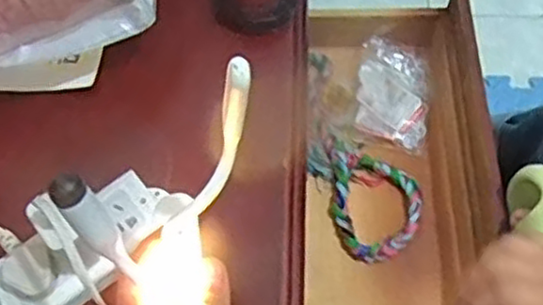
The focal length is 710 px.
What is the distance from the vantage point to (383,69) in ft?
2.626

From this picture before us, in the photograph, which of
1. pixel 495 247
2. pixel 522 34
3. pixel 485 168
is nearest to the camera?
pixel 495 247

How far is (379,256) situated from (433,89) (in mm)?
203

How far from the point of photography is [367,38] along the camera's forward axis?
0.809 m

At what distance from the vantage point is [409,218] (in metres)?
0.730

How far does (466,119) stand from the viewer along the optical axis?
705mm

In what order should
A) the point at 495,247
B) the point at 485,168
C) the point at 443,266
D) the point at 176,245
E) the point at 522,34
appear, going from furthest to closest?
the point at 522,34, the point at 443,266, the point at 485,168, the point at 495,247, the point at 176,245

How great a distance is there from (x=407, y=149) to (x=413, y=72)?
0.316ft

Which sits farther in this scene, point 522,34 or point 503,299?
point 522,34

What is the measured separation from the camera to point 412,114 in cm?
78.3

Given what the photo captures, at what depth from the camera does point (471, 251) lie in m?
0.652

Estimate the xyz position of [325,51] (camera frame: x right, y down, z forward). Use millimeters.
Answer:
(63, -118, 820)

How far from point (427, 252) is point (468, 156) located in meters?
0.104

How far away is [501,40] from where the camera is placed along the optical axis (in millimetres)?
1151

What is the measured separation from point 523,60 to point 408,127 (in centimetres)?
46.9

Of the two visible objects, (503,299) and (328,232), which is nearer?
(503,299)

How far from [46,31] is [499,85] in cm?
77.1

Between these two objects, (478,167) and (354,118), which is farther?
(354,118)

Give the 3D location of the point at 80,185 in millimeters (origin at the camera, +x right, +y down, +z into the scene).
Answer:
(-76, 13, 287)

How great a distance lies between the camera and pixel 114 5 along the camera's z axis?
1.809 ft

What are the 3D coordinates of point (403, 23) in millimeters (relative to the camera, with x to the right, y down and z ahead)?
(152, -150, 809)

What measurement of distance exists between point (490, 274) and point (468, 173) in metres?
0.260

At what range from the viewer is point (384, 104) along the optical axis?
78.8cm
